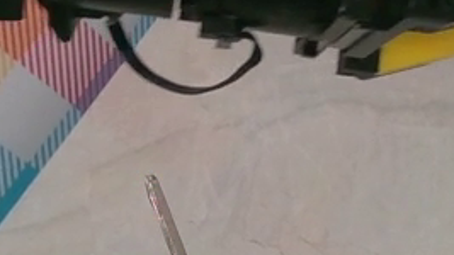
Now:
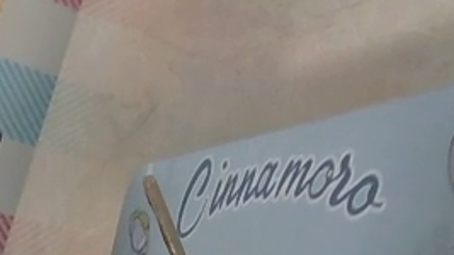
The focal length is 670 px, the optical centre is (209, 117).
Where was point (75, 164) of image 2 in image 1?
hidden
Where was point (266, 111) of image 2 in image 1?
out of view
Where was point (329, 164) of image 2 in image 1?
out of view
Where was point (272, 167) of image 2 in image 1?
out of view
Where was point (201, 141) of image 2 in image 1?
out of view
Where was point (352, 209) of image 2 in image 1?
out of view
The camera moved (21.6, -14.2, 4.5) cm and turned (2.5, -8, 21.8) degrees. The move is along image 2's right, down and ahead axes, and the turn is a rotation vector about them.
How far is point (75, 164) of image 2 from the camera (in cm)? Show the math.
In image 1: hidden, so can't triangulate
Estimated depth ≈ 58.1 cm
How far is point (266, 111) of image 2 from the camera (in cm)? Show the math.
In image 1: out of view, so can't triangulate
Estimated depth ≈ 32.3 cm
